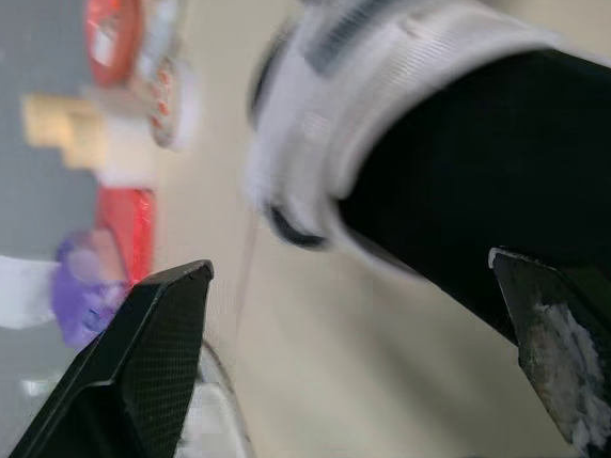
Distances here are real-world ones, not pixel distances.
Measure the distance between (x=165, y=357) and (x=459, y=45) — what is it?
94 mm

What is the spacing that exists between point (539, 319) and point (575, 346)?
1.1cm

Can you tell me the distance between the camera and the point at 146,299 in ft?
0.248

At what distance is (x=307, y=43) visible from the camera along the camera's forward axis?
0.113m

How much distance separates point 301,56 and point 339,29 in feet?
0.040

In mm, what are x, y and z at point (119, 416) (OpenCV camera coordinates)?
(-28, 29, 63)

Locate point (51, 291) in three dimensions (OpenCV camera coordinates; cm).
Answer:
(-29.8, 7.4, 48.6)

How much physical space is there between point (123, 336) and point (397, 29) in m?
0.093

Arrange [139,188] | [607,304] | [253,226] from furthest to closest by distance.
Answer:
1. [139,188]
2. [253,226]
3. [607,304]

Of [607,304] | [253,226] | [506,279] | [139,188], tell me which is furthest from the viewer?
[139,188]

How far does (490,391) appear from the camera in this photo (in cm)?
13.4

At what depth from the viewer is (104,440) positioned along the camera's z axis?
6.2 cm

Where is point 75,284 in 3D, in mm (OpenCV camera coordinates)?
(-271, 65, 489)

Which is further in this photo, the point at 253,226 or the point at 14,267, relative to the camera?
the point at 14,267

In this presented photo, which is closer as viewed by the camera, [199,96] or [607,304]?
[607,304]

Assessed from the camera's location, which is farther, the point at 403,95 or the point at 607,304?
the point at 403,95

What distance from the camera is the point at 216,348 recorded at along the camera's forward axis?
308 mm

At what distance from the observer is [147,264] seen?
44.4cm

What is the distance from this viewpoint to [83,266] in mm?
481

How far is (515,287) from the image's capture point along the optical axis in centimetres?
9.2

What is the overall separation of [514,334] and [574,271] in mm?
37

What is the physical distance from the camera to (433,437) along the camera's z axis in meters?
0.155

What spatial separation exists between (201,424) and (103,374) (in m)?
0.295
